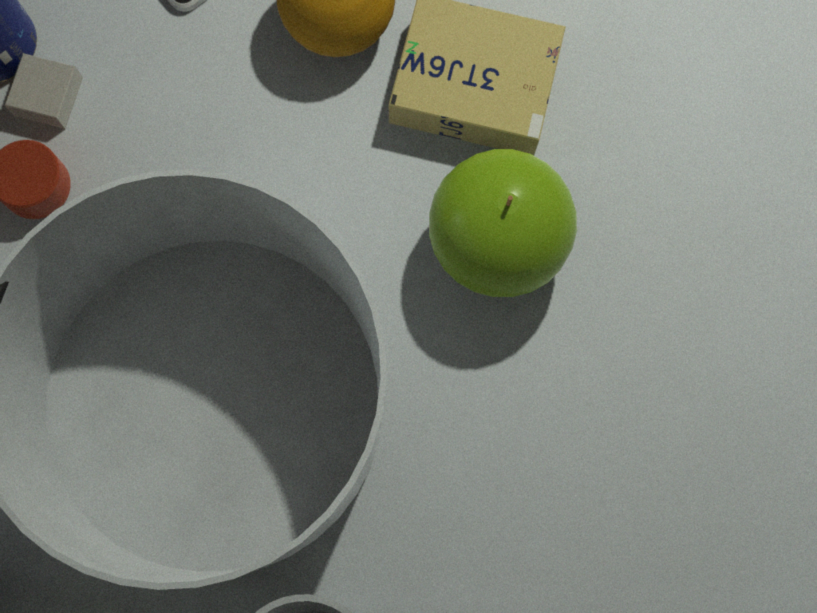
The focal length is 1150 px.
1. Where along the depth axis is the box at (475, 74), counting from the camera?
26.1 inches
2. I need to know: is the cylinder at (32, 179) over 54 inches from the camera?
No
3. the depth at the block at (44, 91)?
26.5 inches
4. For this image, is the pot at (184, 380) less than 10 inches away from the camera?
No
5. Judging from the image, how far is the box at (475, 74) from the surface at (495, 18)?
1.4 inches
6. For this image, determine the depth of the surface at (45, 114).
26.4 inches
